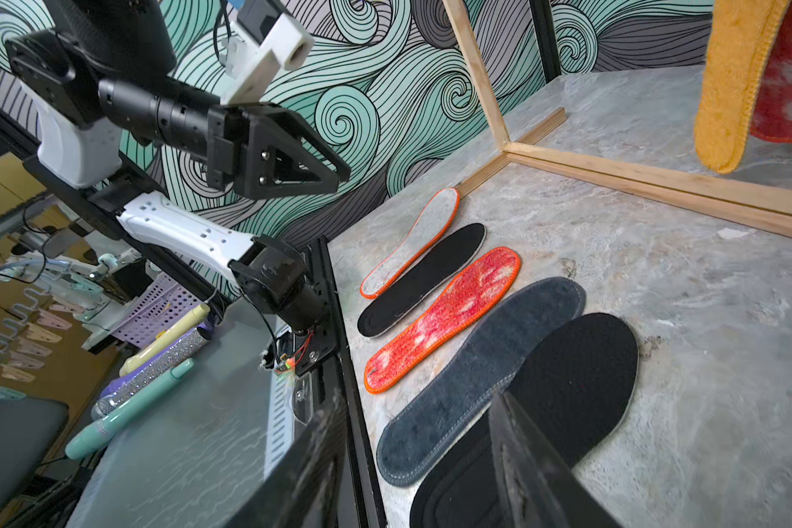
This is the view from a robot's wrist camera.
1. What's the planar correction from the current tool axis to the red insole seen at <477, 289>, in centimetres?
Go 8.1 cm to the right and 11.2 cm down.
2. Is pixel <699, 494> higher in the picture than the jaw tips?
No.
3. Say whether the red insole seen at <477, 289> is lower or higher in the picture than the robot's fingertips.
The red insole seen at <477, 289> is higher in the picture.
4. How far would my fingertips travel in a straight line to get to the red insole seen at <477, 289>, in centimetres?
I estimate 29.9 cm.
